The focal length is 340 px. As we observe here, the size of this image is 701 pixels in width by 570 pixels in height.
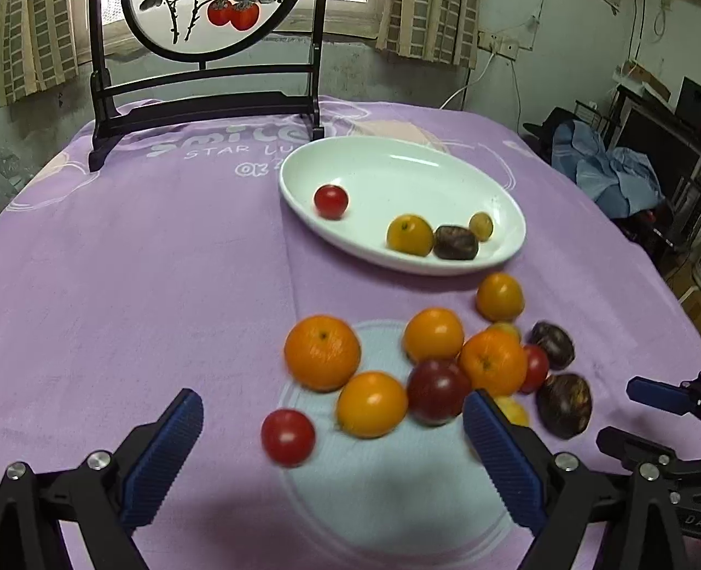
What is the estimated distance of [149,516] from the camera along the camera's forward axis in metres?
0.06

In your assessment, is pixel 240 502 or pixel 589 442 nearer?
pixel 240 502

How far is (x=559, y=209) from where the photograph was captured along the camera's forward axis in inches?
16.02

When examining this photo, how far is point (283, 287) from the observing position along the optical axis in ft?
0.81

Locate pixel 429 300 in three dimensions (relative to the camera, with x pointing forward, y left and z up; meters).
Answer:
(0.259, -0.062, -0.012)

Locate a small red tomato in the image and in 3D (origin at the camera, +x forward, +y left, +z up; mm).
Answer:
(288, 437), at (149, 29, -73)

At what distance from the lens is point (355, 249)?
0.808 ft

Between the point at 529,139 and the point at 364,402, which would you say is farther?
the point at 529,139

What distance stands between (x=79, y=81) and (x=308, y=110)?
3.166ft

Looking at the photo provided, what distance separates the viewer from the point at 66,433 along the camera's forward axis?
13.5cm

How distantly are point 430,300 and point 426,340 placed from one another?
0.07 meters

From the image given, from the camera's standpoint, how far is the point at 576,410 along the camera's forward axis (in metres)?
0.17

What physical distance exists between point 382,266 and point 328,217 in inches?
2.77

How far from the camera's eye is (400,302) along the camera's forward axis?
25.2cm

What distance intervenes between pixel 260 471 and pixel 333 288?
5.58 inches

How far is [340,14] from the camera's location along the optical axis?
32.36 inches

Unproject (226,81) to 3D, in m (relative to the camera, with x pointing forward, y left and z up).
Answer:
(0.905, 0.395, 0.674)

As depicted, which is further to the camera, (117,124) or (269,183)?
(117,124)
